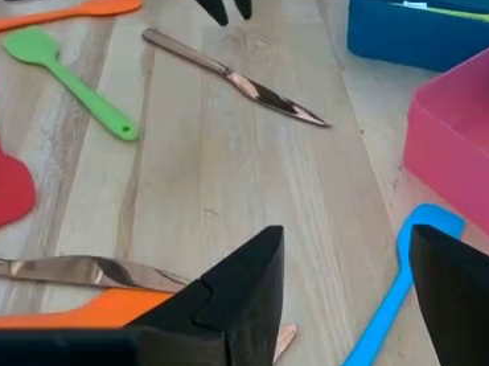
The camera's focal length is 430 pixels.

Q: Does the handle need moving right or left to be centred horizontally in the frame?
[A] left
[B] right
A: [B] right
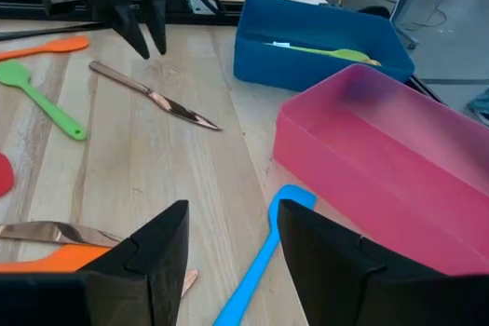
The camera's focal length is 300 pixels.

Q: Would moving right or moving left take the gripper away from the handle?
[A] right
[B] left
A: [A] right
